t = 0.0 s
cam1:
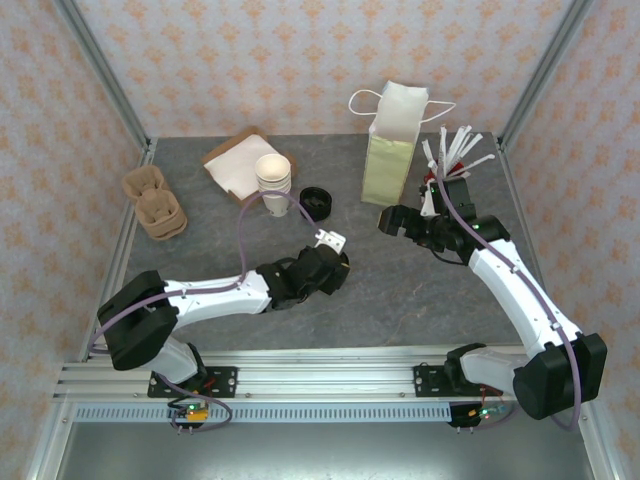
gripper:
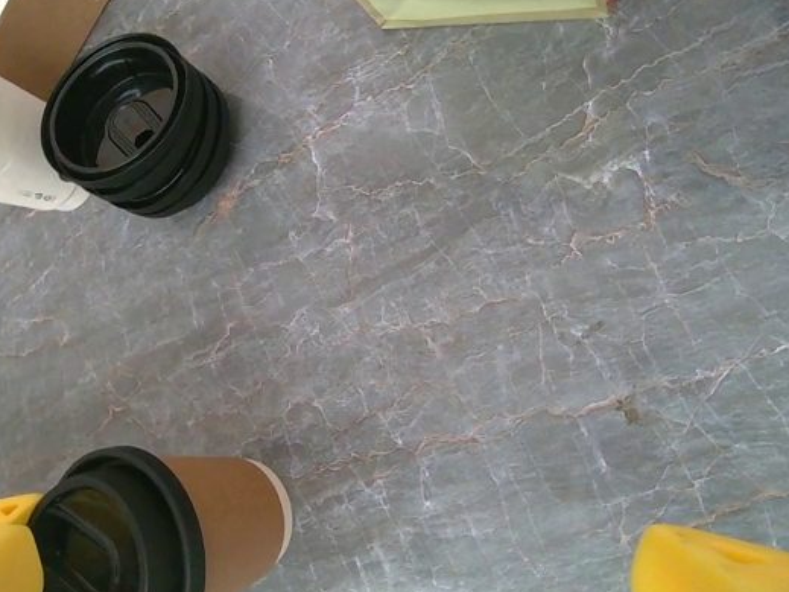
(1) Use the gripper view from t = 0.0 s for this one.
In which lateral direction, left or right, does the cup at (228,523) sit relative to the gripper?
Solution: left
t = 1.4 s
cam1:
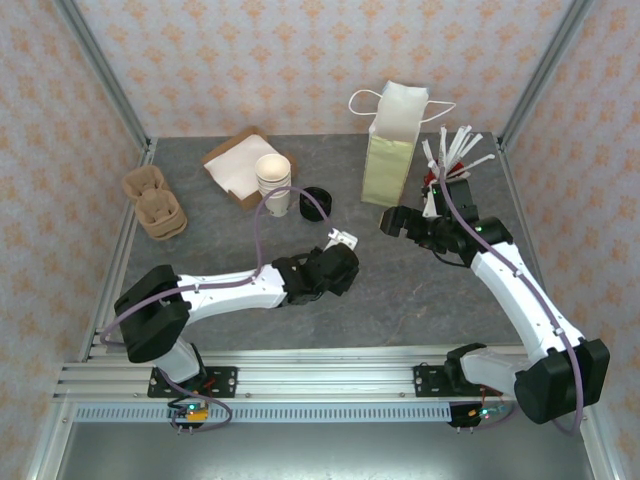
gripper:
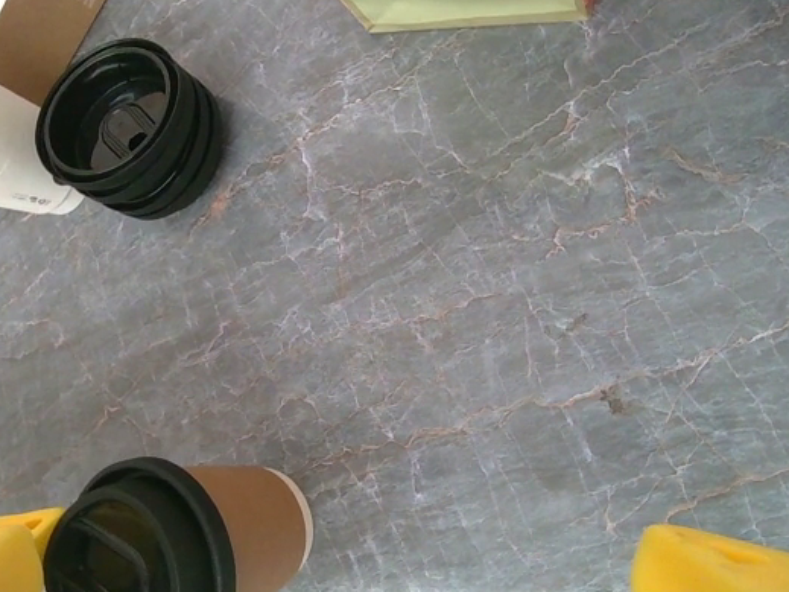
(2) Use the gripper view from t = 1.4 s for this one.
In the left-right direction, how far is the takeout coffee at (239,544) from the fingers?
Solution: left by 3.8 cm
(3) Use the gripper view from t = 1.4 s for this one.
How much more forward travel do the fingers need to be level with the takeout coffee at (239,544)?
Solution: 11.0 cm
